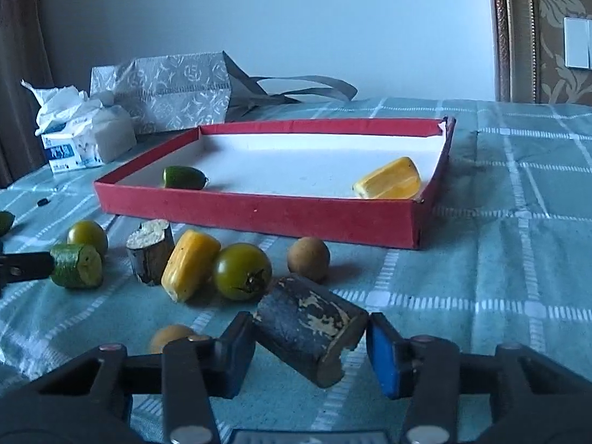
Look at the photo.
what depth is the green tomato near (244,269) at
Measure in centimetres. Around 21.9 cm.
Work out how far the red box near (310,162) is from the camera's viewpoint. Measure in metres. Around 0.414 m.
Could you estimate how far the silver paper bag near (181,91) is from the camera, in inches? Around 23.8 in.
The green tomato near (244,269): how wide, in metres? Around 0.033 m.
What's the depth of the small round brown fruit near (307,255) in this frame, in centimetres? Around 23.2 cm.
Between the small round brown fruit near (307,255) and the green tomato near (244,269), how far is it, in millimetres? Around 38 mm.
